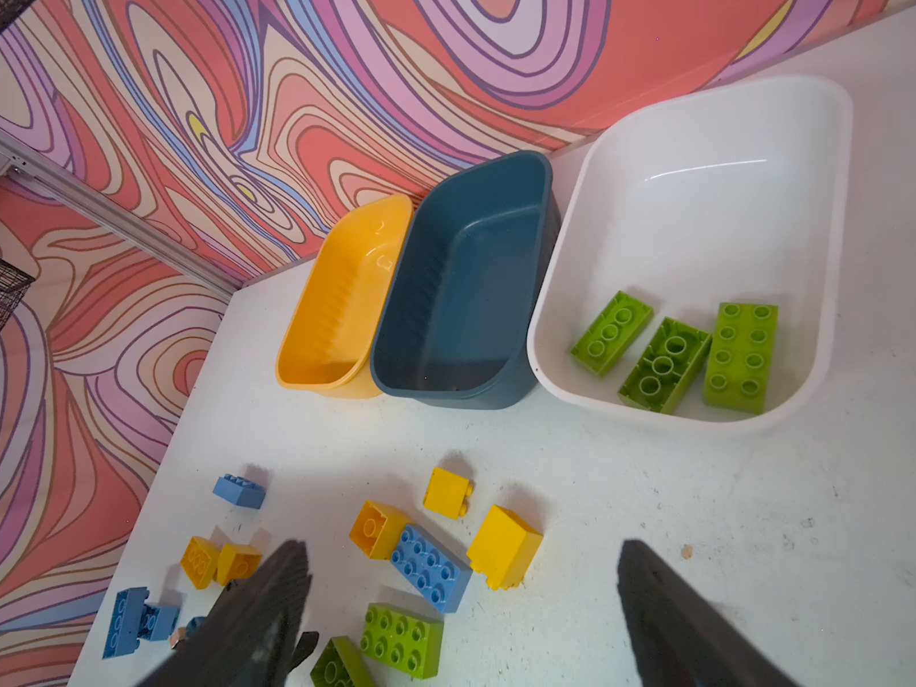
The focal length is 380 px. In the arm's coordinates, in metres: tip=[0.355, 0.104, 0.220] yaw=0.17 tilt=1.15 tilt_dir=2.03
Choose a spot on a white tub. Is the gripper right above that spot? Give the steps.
White tub: pixel (703, 196)
Where the gripper would land: (628, 596)
Gap right in the picture ≈ 0.129 m
Gap up in the picture ≈ 0.263 m
Picture right, in the arm's axes = (cos(yaw), sin(yaw)) = (cos(0.17), sin(0.17)) = (0.986, 0.169)
Picture up, in the arm's axes = (-sin(yaw), cos(yaw)) = (-0.169, 0.986)
Move = gap right × picture right + gap up × picture up = 0.129 × (0.986, 0.169) + 0.263 × (-0.169, 0.986) = (0.083, 0.281) m
Target = tip + move = (0.355, 0.104) + (0.083, 0.281) = (0.438, 0.385) m
Length of the move = √(0.083² + 0.281²) = 0.293 m
Lined up (within 0.02 m)? 0.293 ≥ 0.02, so no
